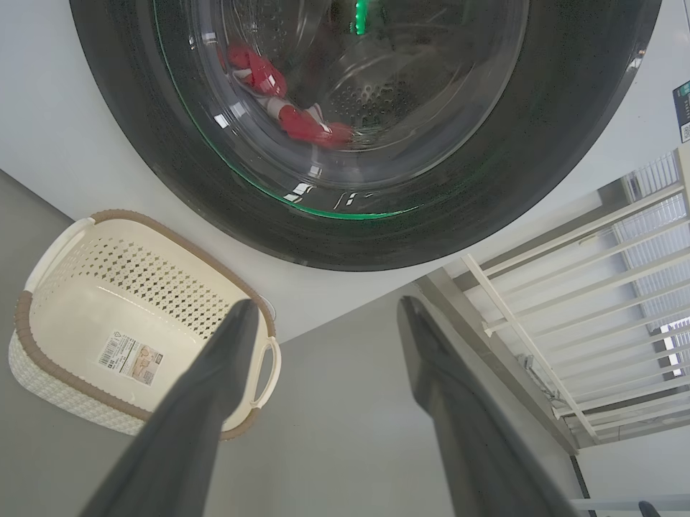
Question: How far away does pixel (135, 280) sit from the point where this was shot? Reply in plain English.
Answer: Depth: 51.1 cm.

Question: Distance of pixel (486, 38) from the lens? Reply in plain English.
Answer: 35.0 cm or so.

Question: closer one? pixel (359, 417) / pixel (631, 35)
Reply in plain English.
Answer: Pixel (631, 35) sits closer.

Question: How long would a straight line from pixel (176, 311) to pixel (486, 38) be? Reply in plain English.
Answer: Straight line: 55.1 cm.

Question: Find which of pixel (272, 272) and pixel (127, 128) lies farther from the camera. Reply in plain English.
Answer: Farther: pixel (272, 272)

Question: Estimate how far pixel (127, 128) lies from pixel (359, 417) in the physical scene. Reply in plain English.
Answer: About 76.5 cm apart.

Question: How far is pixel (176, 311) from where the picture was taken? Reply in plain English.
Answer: Looks like 55.3 cm.

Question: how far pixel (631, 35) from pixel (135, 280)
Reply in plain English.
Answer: Approximately 62.6 cm.

